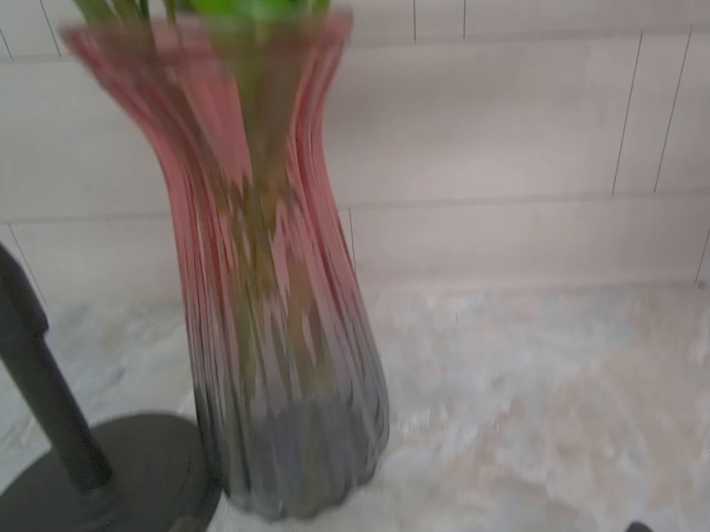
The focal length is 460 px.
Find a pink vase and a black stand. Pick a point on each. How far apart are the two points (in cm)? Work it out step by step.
Pink vase: pixel (222, 89), depth ≈ 14.5 cm
Black stand: pixel (71, 531), depth ≈ 21.8 cm
Offset across the image ≈ 19.9 cm
Depth offset = 21.8 - 14.5 = 7.3 cm
Total distance = √(offset across the image² + depth offset²) = √(19.9² + 7.3²) = 21.2 cm
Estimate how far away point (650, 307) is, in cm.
35.6
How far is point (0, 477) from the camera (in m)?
0.26
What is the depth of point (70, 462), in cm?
22.1
